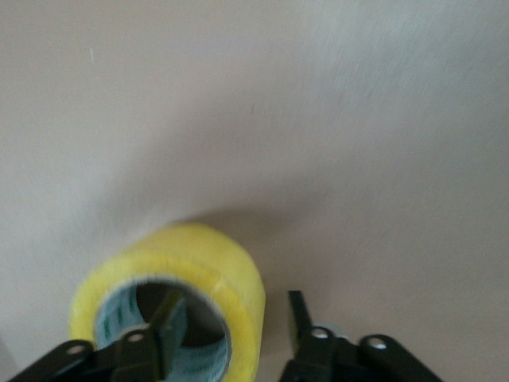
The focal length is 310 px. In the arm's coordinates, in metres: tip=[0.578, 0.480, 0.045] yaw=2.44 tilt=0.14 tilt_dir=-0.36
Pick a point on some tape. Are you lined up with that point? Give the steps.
Tape: at (192, 259)
Spot straight below the gripper: (235, 304)
Error right in the picture ≈ -0.016 m
Error up in the picture ≈ 0.032 m
Picture right, in the arm's axes = (cos(yaw), sin(yaw)) = (cos(2.44), sin(2.44)) = (-0.764, 0.645)
Picture up, in the arm's axes = (-sin(yaw), cos(yaw)) = (-0.645, -0.764)
Move = error right × picture right + error up × picture up = -0.016 × (-0.764, 0.645) + 0.032 × (-0.645, -0.764) = (-0.008, -0.035) m
Goal = tip + move = (0.578, 0.480) + (-0.008, -0.035) = (0.570, 0.445) m
Length of the move = √((-0.008)² + (-0.035)²) = 0.036 m
Lined up (within 0.02 m)? 0.036 ≥ 0.02, so no
